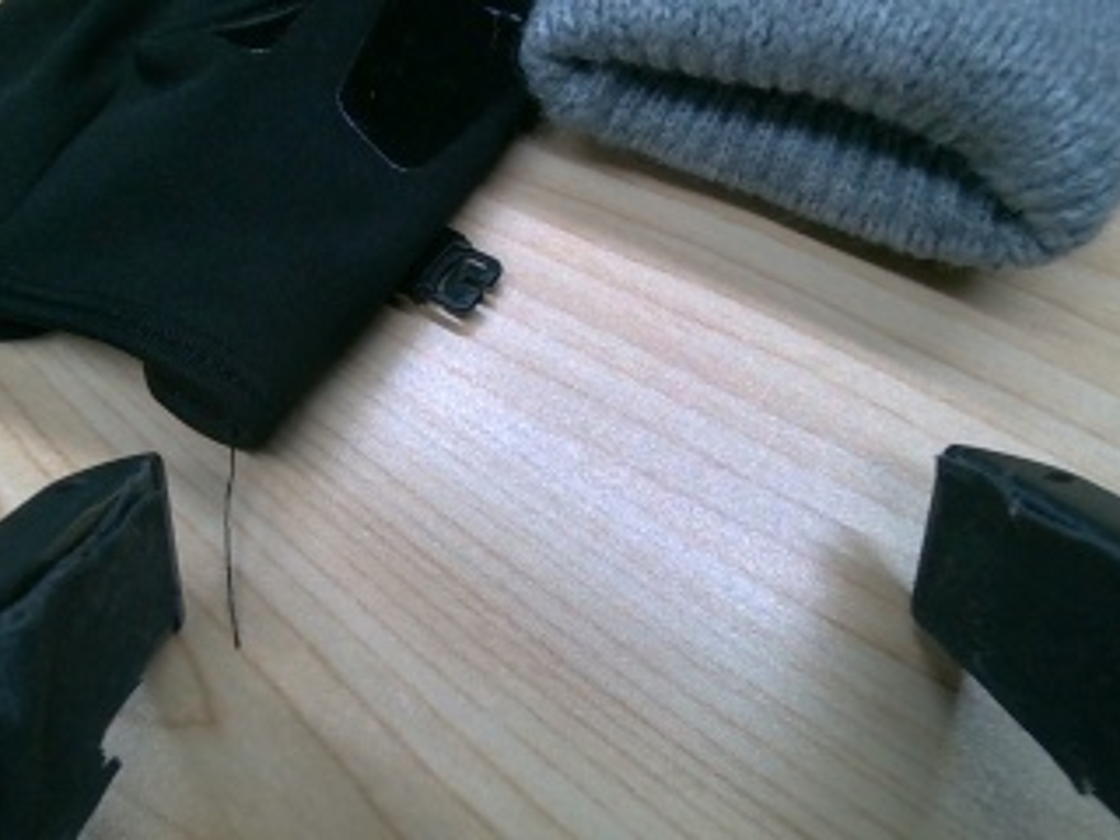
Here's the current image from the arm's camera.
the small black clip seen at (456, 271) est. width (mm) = 10
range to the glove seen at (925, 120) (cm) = 10.0
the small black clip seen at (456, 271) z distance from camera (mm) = 117
